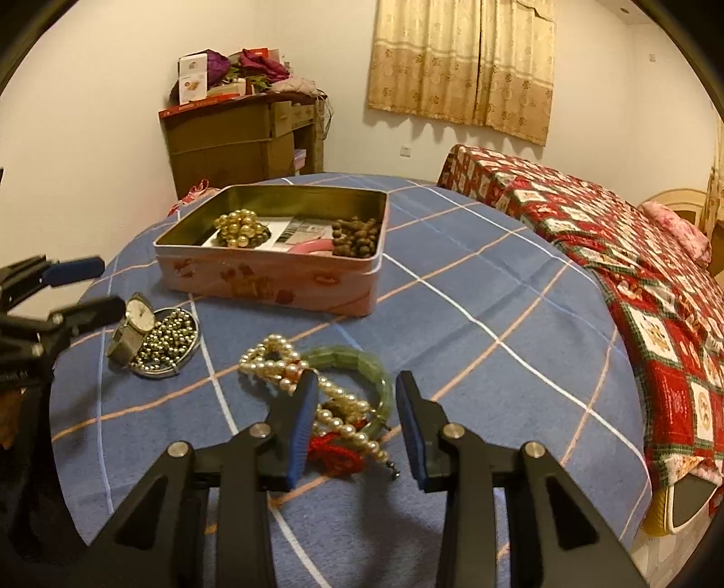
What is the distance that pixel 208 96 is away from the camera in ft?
2.918

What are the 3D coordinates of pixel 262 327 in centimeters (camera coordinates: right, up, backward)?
(-6.6, -1.4, -19.3)

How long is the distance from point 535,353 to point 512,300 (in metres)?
0.063

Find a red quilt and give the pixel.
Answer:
(633,271)

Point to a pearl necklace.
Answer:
(281,362)

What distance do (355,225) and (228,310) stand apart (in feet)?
0.430

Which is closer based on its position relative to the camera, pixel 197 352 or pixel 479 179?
pixel 197 352

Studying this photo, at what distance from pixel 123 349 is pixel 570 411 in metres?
0.298

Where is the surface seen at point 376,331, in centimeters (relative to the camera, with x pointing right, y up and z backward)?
(1.6, -1.6, -19.5)

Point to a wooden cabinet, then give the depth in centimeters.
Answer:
[235, 135], 97.3 centimeters

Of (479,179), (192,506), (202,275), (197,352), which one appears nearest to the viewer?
(192,506)

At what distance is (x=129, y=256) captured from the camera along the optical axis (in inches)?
9.71

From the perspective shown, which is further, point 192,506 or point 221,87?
point 221,87

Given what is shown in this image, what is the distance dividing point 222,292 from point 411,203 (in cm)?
28.7

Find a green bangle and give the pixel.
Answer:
(362, 359)

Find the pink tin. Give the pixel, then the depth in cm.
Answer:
(271, 281), 19.5 cm

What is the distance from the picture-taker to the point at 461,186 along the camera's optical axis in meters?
1.069

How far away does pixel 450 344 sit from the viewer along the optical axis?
0.186 metres

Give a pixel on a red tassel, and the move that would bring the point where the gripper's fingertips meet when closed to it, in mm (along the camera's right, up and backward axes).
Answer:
[336,452], offset (-9, -30, 14)

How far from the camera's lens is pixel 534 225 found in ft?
1.573

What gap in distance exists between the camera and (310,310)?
20.7cm

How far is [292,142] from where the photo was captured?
49.06 inches

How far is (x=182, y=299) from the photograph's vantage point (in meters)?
0.211
